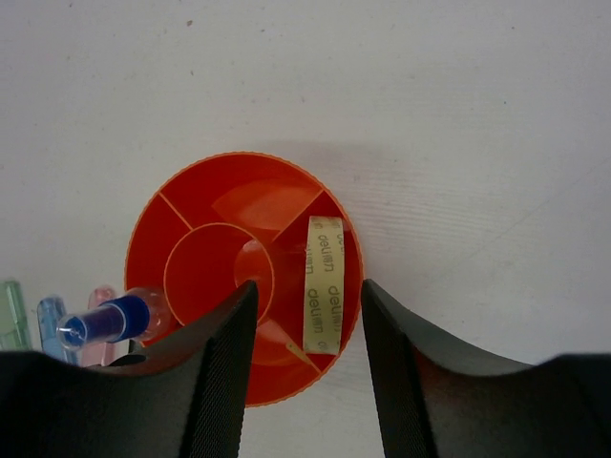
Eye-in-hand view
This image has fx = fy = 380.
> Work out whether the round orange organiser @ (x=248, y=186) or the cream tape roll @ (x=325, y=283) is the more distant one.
round orange organiser
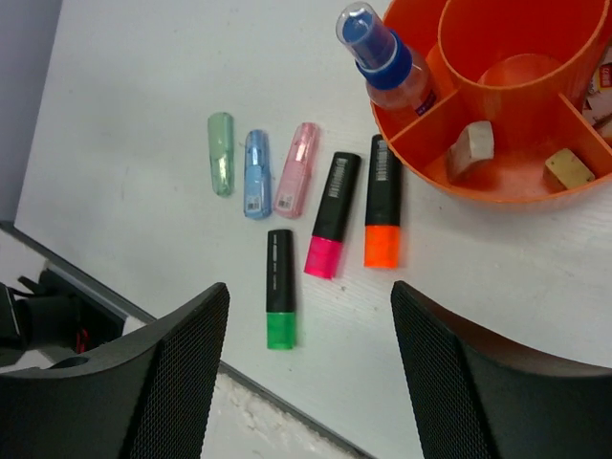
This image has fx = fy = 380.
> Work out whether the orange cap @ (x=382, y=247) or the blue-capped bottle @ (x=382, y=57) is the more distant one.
orange cap
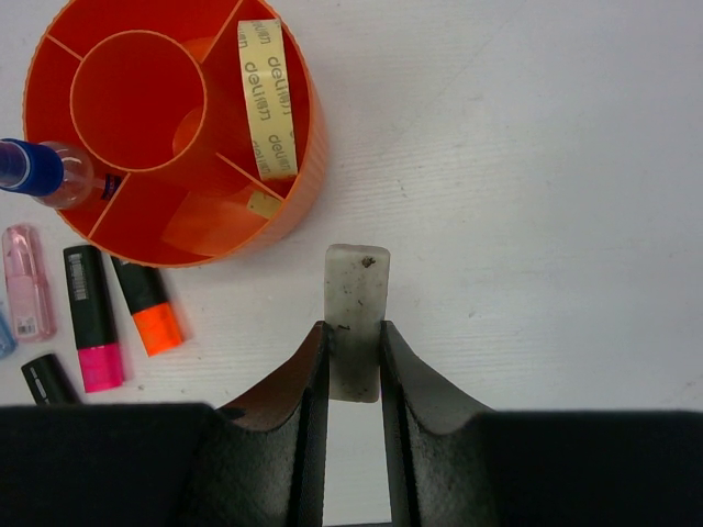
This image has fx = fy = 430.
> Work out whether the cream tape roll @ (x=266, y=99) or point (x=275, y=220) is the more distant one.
point (x=275, y=220)
